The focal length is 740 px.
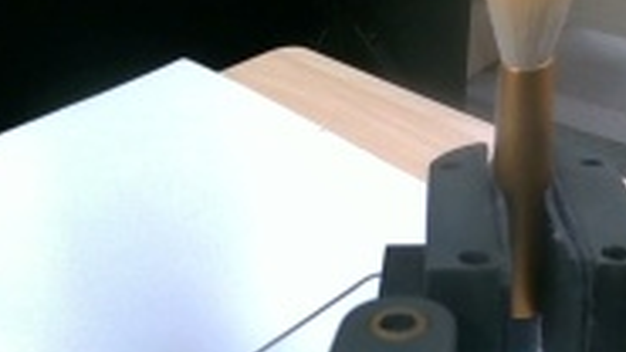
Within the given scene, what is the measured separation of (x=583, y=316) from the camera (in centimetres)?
7.4

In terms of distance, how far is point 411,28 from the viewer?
1.501m

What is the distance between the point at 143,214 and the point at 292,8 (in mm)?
1263

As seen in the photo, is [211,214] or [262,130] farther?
[262,130]

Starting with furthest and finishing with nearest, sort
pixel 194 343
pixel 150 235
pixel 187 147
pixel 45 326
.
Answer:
pixel 187 147 > pixel 150 235 > pixel 45 326 > pixel 194 343

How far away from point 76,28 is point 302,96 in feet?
2.903

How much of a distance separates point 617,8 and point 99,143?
1.272m

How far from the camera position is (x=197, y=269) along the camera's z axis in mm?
402

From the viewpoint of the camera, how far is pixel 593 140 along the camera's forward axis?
1722 mm

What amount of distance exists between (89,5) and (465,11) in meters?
0.666

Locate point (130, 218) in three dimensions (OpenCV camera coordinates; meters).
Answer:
(-0.102, 0.024, 0.452)

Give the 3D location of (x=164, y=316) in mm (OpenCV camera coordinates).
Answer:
(-69, 67, 375)

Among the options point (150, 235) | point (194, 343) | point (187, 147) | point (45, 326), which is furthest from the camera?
point (187, 147)

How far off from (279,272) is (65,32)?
3.577 feet

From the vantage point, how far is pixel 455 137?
504 millimetres

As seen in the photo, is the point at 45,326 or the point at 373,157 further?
the point at 373,157

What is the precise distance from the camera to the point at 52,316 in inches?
15.40

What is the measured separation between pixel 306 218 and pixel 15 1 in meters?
1.035

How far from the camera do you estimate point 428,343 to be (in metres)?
0.067

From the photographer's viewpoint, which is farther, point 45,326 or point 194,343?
point 45,326

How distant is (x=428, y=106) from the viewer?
548mm

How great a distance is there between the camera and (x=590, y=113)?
5.848ft

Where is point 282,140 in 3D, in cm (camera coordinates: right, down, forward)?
(-1.8, -2.4, 49.9)
